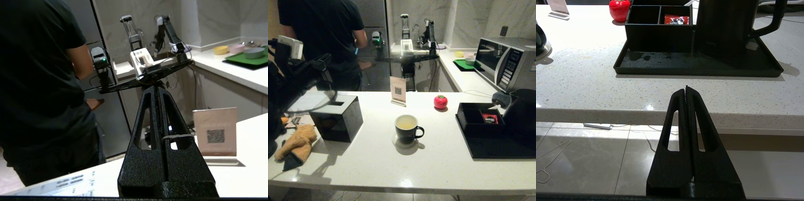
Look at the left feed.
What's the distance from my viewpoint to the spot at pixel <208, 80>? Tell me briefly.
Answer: Roughly 4.4 ft from the viewpoint.
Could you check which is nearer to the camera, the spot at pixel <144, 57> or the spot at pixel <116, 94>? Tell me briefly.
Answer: Should be the spot at pixel <144, 57>.
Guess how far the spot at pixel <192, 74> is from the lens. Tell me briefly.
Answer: About 5.1 ft from the camera.
